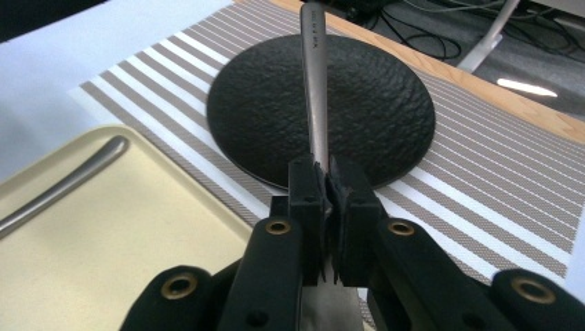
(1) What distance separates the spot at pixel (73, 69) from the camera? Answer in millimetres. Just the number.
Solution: 329
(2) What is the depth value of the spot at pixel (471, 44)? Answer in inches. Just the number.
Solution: 58.3
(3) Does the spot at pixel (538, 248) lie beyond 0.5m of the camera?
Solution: Nope.
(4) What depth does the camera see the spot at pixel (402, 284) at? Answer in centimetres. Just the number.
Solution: 5.7
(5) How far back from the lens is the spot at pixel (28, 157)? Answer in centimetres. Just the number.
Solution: 26.0
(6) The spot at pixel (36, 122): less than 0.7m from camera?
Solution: Yep.
